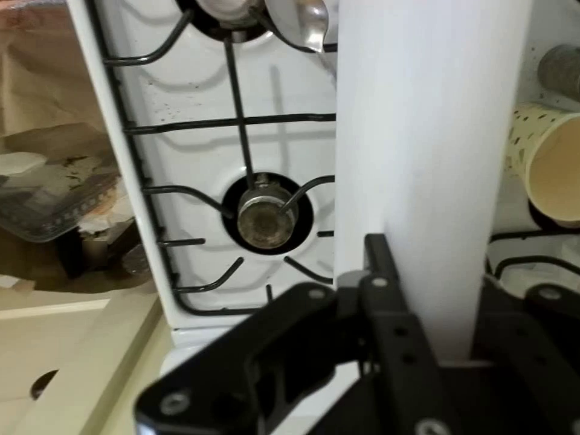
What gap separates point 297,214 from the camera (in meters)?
0.486

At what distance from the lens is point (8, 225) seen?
670 mm

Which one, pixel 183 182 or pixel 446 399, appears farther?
pixel 183 182

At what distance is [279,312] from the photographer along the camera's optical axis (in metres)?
0.112

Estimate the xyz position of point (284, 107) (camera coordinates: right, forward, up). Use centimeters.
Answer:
(-0.5, 43.6, 10.8)

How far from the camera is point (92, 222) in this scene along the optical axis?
68.6 centimetres

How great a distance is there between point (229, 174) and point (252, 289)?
14.6 cm

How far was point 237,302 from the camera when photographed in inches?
21.19

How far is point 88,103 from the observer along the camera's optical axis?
0.550 meters

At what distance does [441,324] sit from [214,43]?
0.376 metres

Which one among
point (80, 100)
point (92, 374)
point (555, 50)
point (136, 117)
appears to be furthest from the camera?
point (92, 374)

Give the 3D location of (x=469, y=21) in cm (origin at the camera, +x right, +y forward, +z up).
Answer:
(3.7, 8.9, 4.1)

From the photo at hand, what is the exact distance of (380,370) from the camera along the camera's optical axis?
0.278 feet

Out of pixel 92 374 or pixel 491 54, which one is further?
pixel 92 374

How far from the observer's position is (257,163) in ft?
1.529

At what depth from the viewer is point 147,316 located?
705 millimetres

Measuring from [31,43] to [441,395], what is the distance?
723mm

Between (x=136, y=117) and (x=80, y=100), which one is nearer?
(x=136, y=117)

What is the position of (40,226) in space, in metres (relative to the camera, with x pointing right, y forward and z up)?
(-0.376, 0.696, -0.014)

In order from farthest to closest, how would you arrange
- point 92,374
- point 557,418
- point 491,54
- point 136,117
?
point 92,374 → point 136,117 → point 491,54 → point 557,418

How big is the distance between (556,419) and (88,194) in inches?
28.12

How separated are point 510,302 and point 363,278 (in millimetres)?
40

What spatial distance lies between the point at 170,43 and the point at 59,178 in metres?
0.385
